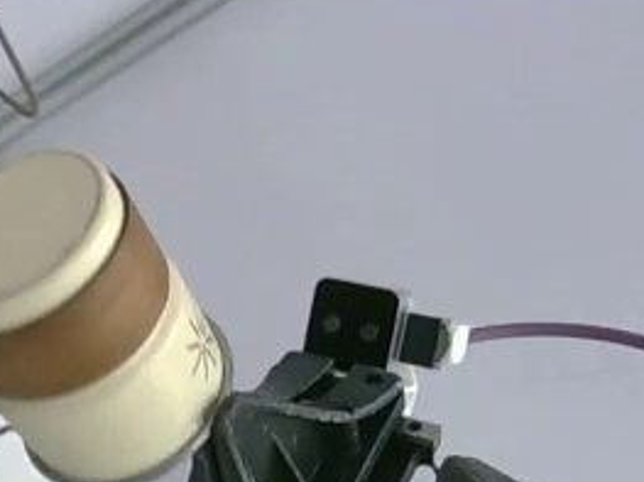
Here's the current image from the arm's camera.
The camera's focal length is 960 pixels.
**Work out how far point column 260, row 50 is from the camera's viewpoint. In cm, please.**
about 86.1 cm

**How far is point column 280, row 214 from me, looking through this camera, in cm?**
about 87.2 cm

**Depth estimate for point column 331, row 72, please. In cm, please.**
about 85.3 cm

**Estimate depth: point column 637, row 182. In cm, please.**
about 82.1 cm

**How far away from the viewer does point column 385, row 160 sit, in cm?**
about 85.2 cm

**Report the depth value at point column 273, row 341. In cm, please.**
about 88.4 cm

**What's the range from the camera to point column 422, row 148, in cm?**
about 84.7 cm

